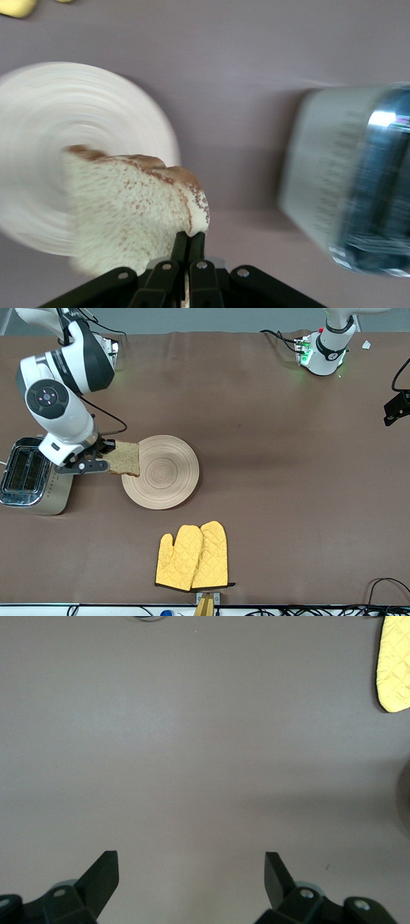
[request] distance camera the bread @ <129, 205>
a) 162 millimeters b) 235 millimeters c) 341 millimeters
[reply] a
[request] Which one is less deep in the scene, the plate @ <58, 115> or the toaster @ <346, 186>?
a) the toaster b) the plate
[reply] a
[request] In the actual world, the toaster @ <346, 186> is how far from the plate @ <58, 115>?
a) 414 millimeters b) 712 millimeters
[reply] a
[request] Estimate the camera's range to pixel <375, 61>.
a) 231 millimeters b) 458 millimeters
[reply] b
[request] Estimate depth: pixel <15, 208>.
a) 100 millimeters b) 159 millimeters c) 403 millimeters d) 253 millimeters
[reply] c
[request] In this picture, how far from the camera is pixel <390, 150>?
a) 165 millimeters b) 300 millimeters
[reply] b
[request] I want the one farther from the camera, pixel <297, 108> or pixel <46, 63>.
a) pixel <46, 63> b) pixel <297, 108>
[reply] b
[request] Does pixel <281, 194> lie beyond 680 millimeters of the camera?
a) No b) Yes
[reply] a
